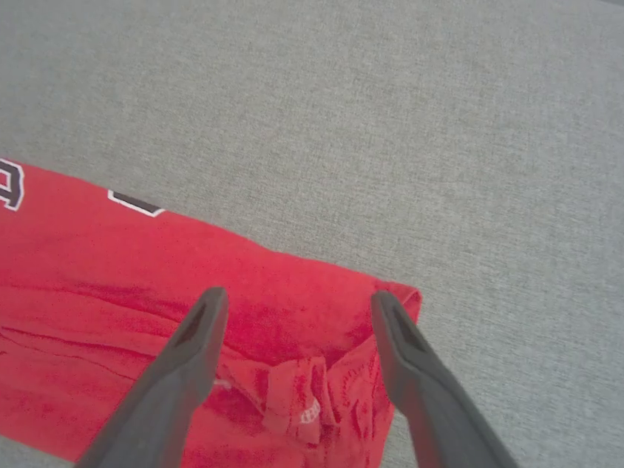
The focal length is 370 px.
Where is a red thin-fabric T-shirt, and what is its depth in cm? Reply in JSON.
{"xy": [70, 295], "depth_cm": 19.0}
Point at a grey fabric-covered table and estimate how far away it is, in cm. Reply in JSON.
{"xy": [476, 148], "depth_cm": 22.1}
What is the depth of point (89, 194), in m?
0.210
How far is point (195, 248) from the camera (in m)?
0.195
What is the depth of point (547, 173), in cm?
21.4
